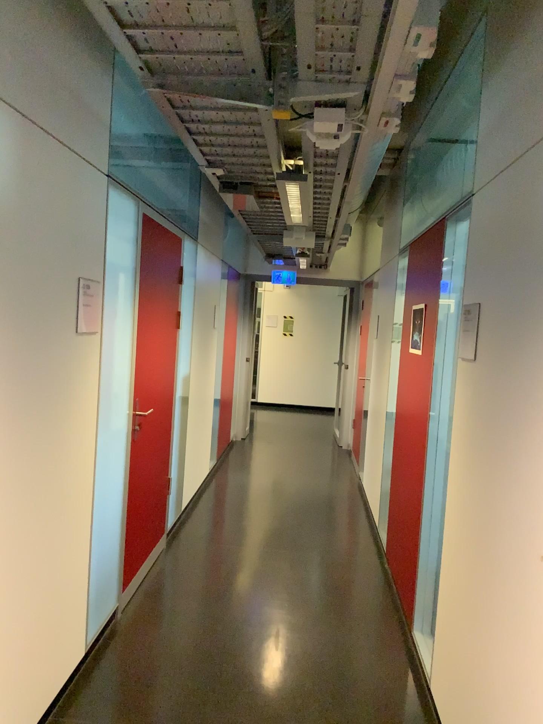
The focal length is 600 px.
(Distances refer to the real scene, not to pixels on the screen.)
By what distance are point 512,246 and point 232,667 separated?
2.17 metres

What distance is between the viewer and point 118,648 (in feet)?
9.29

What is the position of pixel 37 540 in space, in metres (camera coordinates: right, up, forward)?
(-0.80, -0.64, 2.06)

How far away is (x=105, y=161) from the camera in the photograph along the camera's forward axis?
248cm

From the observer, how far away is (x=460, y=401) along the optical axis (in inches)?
91.0

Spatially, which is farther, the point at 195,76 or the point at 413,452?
the point at 413,452

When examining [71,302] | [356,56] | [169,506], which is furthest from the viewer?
[169,506]

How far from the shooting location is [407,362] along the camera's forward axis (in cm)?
368

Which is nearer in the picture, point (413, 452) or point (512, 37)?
point (512, 37)

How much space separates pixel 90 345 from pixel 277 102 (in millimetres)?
1174

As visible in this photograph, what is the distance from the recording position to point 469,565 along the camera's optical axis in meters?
2.10

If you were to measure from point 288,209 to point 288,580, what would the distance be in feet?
7.48

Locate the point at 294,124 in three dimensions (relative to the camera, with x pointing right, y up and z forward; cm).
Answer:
(9, 83, 219)

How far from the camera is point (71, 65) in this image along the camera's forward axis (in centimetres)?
206

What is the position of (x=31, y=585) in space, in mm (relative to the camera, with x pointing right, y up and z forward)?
(-812, -785, 2043)

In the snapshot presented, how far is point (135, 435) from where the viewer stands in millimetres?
3350

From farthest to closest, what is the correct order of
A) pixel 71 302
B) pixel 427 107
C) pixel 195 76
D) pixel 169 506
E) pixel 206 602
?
pixel 169 506 → pixel 427 107 → pixel 206 602 → pixel 71 302 → pixel 195 76

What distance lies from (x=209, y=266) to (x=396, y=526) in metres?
2.59

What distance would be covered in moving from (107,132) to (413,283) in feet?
7.02

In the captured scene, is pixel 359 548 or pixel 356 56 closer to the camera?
pixel 356 56

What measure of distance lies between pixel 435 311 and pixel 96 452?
1.86m

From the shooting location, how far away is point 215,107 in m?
2.11

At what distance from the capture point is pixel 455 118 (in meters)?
4.32
